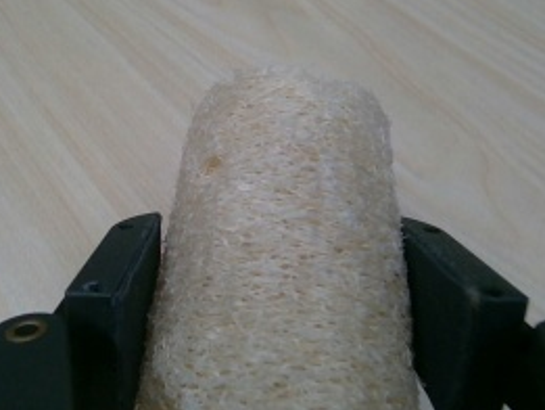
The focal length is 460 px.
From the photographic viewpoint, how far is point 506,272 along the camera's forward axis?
0.458ft

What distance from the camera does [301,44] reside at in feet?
0.60

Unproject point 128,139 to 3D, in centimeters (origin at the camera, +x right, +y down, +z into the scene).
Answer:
(-5.1, -2.3, 15.6)

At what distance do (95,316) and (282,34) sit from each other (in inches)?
5.98

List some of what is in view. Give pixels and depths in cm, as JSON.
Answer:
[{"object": "loofah sponge", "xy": [287, 277], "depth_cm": 6.8}]

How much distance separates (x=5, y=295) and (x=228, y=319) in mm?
93

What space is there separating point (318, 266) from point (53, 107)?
0.13 meters

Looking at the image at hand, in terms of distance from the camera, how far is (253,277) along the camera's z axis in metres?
0.07

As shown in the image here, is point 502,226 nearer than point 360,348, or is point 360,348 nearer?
point 360,348

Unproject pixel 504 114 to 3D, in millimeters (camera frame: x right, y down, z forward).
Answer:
(82, -32, 171)

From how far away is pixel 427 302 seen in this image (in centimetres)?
8.1

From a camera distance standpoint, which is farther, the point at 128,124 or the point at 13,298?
the point at 128,124

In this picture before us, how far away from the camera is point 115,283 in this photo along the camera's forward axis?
67mm

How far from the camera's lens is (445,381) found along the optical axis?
0.07 metres

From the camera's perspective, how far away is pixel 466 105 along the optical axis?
17.2 cm

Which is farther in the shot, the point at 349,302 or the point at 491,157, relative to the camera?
the point at 491,157

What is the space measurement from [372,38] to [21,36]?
143 mm

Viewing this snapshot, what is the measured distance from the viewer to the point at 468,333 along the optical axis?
0.07 metres
